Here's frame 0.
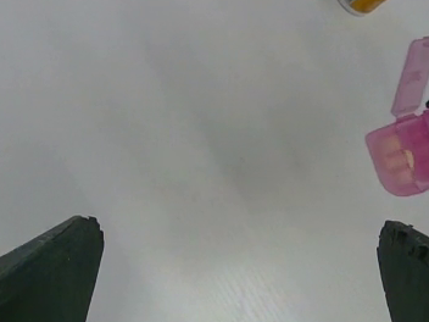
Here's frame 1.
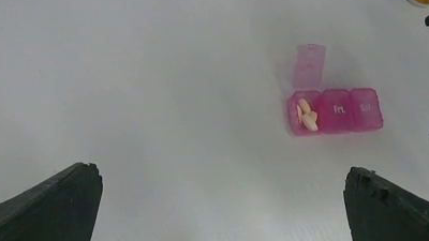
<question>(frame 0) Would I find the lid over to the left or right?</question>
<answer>right</answer>
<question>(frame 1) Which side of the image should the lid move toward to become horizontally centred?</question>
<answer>left</answer>
